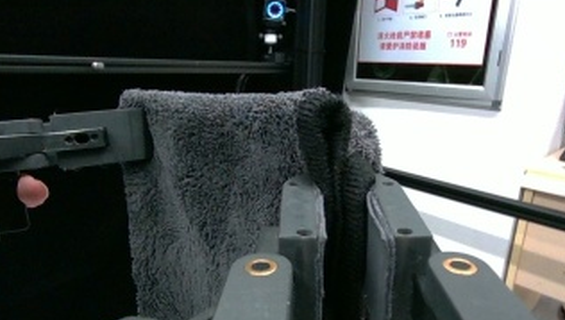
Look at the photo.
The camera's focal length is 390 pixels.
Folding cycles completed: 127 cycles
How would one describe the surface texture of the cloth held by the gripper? The cloth has a fluffy texture with a dense, fuzzy pile.
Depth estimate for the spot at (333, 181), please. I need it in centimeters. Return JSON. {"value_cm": 9.2}
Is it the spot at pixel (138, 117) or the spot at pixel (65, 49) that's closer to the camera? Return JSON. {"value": "spot at pixel (138, 117)"}
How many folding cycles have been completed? 127 cycles
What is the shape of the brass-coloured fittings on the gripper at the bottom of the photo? Round, like rings
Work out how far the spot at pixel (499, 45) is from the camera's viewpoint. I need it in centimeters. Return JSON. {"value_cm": 118.5}
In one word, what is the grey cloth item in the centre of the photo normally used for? Drying
